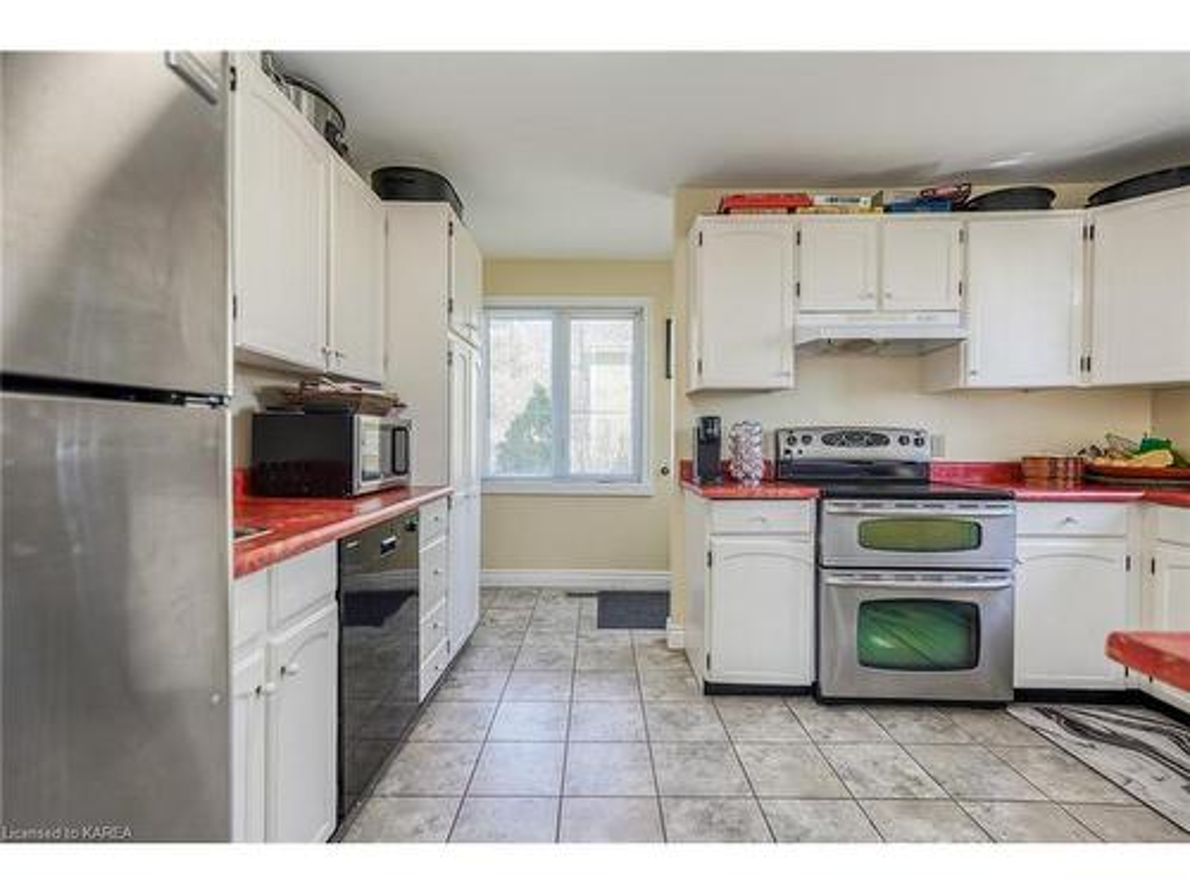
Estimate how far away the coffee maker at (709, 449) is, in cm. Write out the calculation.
Edge pixels: (708, 415), (708, 484)
True size ≈ 33.8 cm
Apparent size = 484 - 415 = 69 px
Focal length ≈ 570 px
Depth = focal length × true size / apparent size = 570 × 33.8 / 69 = 279.2 cm
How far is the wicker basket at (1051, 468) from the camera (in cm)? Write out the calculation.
Edge pixels: (1019, 468), (1082, 470)
True size ≈ 30.4 cm
Apparent size = √((1082 - 1019)² + (470 - 468)²) = 63 px
Depth = focal length × true size / apparent size = 570 × 30.4 / 63 = 275.0 cm
